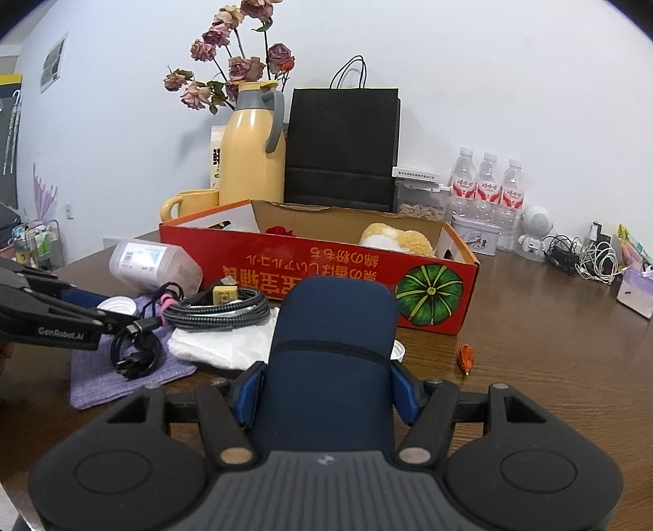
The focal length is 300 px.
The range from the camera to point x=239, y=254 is 0.279m.
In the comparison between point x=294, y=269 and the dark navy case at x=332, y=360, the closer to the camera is the dark navy case at x=332, y=360.
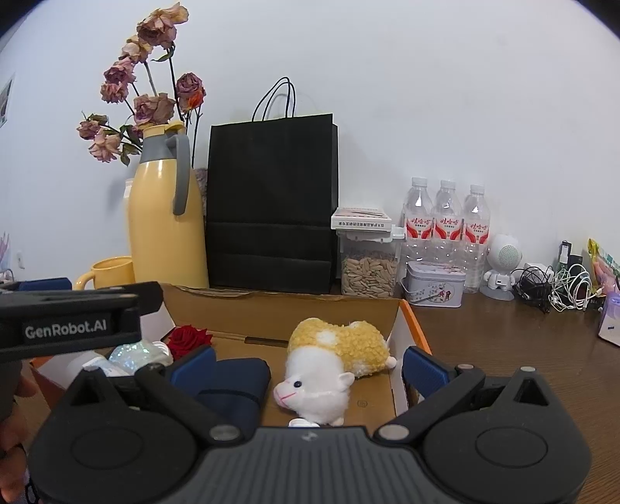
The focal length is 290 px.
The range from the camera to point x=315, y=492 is 0.039m.
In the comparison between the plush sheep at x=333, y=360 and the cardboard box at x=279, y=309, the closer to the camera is the plush sheep.
